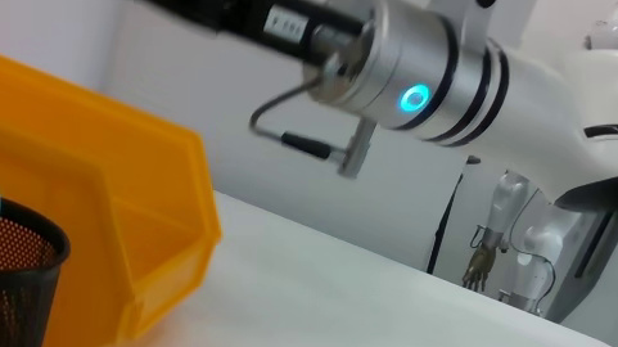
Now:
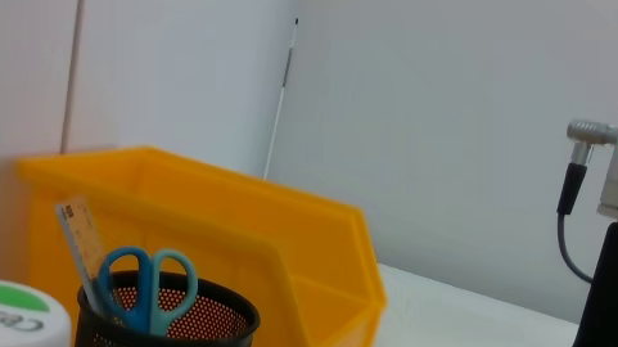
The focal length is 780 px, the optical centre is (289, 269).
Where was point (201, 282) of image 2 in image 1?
[4, 202]
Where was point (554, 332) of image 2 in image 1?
[390, 273]
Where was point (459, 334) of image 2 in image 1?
[294, 270]
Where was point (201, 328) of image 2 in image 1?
[2, 255]
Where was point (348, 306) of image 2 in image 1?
[180, 237]
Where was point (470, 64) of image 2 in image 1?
out of view
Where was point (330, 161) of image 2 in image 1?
[175, 79]
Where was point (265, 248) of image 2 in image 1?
[85, 169]
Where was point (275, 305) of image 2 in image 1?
[94, 233]
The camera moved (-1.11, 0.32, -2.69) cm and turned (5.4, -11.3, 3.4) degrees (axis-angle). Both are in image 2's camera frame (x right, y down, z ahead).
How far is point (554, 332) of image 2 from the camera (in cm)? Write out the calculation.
Match in image 1: (390, 273)
Lens distortion: small
Without the rotation = (390, 273) rotated by (-5.4, 11.3, -3.4) degrees = (556, 338)
Disparity in y = 338 − 332 = 6 px, too small to triangulate
Depth by eye ≈ 76.8 cm
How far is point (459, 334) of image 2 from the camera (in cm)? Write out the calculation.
Match in image 1: (294, 270)
Lens distortion: small
Without the rotation = (294, 270) rotated by (-5.4, 11.3, -3.4) degrees = (453, 340)
Disparity in x = 453 − 459 = -6 px, too small to triangulate
Depth by eye ≈ 70.8 cm
